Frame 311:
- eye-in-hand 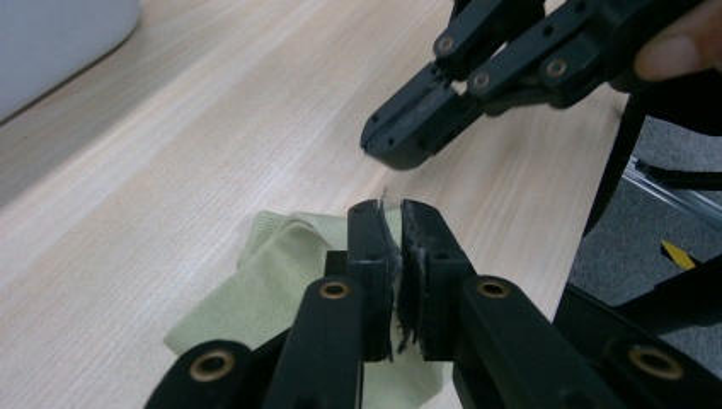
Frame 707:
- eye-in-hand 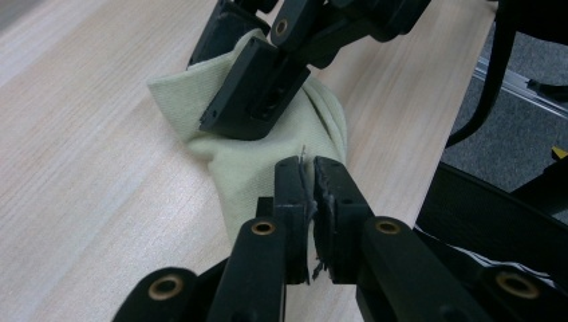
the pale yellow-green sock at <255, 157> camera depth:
10.1 cm
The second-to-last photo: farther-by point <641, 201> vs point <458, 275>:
87.1 cm
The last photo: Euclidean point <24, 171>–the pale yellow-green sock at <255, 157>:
10.2 cm
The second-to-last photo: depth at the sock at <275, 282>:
14.5 cm
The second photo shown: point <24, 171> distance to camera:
12.1 cm
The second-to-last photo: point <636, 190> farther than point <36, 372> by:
83.4 cm
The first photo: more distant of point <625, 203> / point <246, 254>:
point <625, 203>
